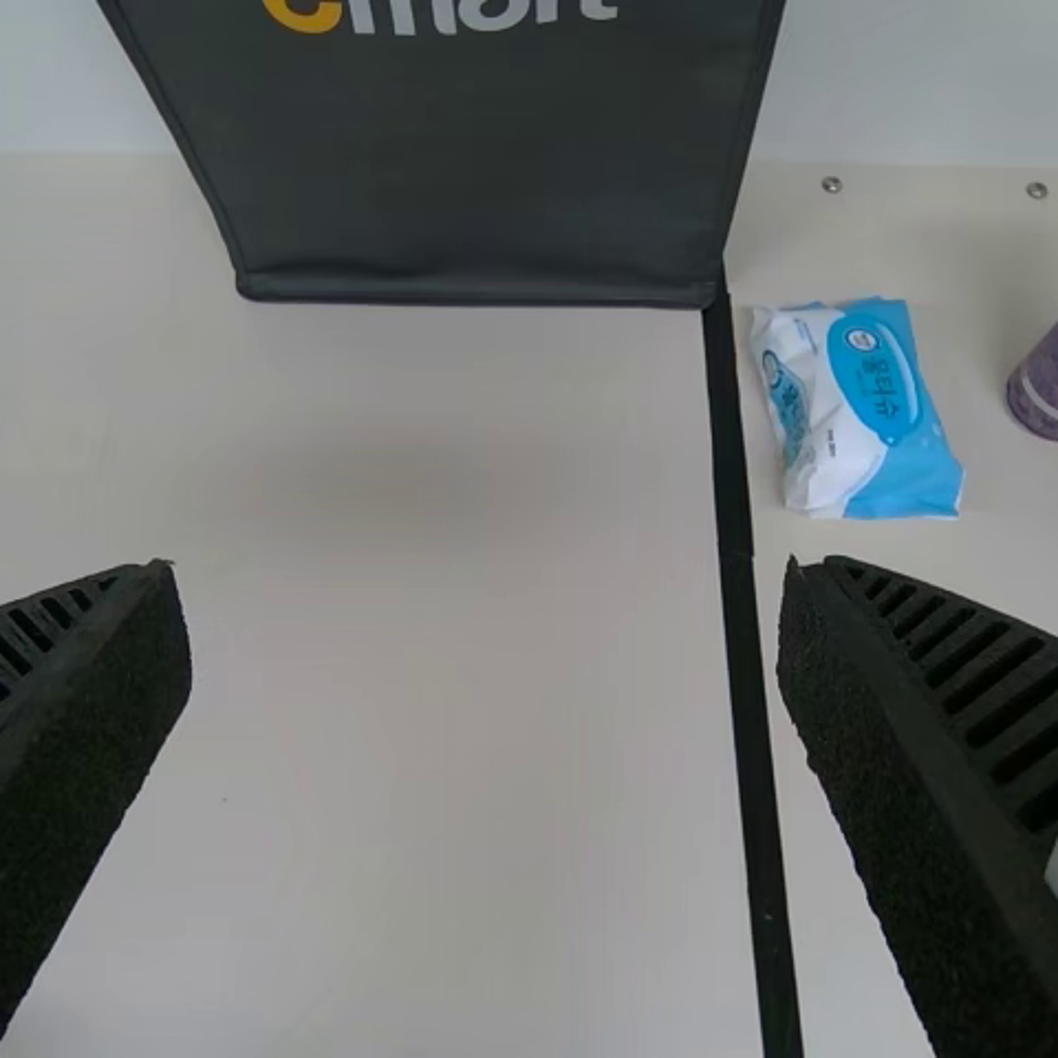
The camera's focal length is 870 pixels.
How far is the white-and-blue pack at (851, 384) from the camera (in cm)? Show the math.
True span ~ 12.0 cm
Endpoints: (835, 306), (880, 517)
Apparent span = sqrt((880 - 835)**2 + (517 - 306)**2) = 216 px
Depth = focal length * true span / apparent span = 870 * 12.0 / 216 = 48.3 cm
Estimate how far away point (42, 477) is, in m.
0.49
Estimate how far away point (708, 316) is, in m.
0.54
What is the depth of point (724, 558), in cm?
46.8
